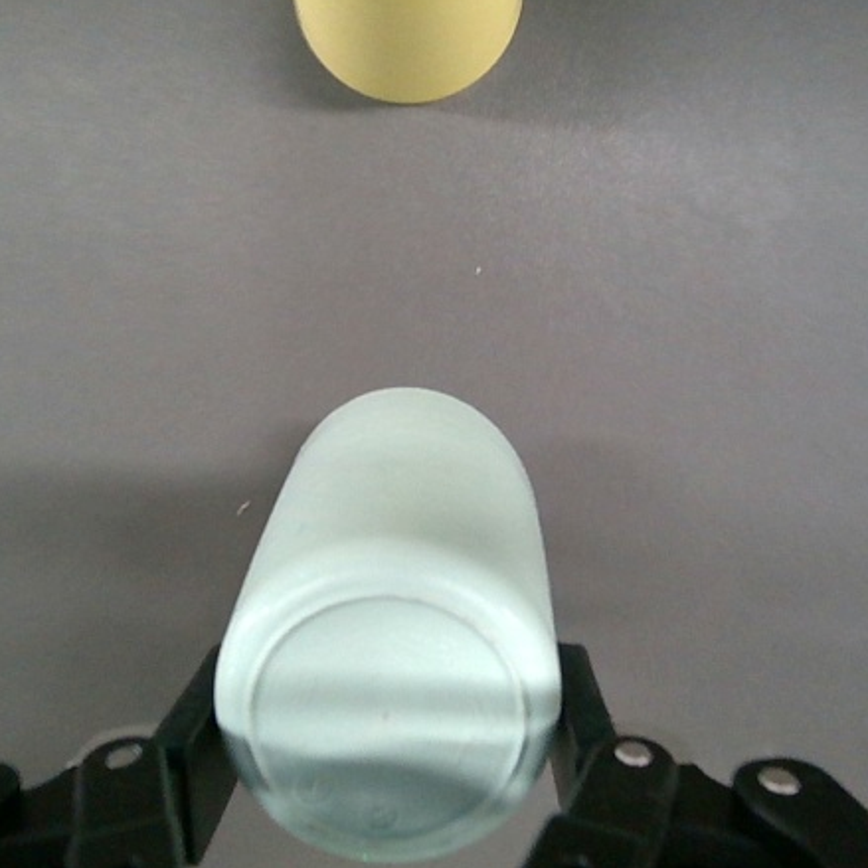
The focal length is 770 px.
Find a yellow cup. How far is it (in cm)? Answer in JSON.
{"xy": [408, 22], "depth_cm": 20.8}
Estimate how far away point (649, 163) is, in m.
0.26
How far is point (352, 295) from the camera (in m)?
0.27
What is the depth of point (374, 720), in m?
0.12
